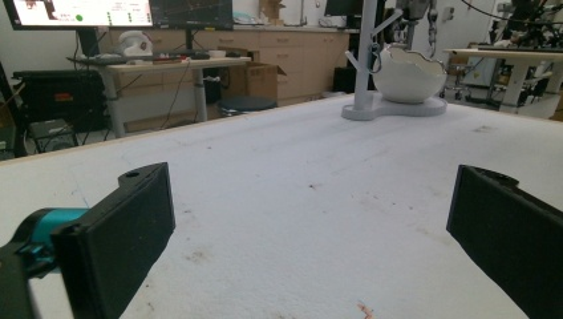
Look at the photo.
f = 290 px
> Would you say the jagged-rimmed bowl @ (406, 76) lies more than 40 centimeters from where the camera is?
yes
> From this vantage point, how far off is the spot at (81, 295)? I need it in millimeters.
54 millimeters
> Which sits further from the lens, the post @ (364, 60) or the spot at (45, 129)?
the spot at (45, 129)
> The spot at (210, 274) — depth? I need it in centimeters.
17.0 centimeters
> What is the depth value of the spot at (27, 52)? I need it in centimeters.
215.3 centimeters
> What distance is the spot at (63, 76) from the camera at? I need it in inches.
79.3 inches
